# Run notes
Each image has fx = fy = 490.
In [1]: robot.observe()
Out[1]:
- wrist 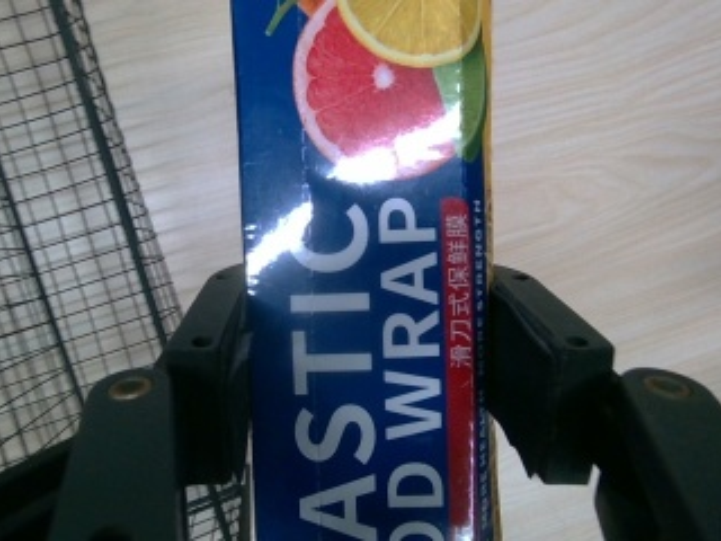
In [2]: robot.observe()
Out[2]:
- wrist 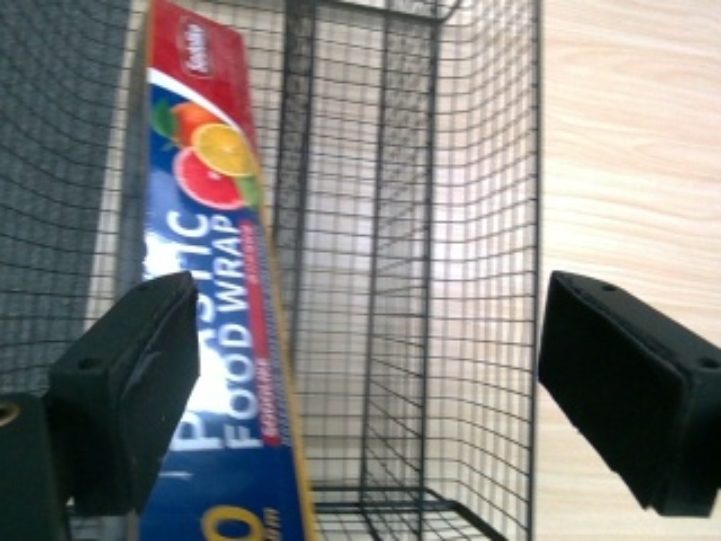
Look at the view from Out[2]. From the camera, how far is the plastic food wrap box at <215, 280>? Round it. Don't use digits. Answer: Seventeen centimetres
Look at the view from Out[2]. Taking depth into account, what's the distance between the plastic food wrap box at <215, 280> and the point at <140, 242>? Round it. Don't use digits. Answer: Three centimetres
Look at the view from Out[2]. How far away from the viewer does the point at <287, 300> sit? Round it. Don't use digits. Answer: Thirty-four centimetres
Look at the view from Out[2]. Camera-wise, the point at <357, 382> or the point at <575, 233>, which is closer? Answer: The point at <357, 382>
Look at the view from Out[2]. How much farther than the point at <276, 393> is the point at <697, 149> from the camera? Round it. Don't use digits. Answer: Twenty-nine centimetres
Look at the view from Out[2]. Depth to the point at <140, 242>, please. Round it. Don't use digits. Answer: Sixteen centimetres
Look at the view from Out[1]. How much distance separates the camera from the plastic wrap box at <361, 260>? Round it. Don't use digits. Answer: Eight centimetres
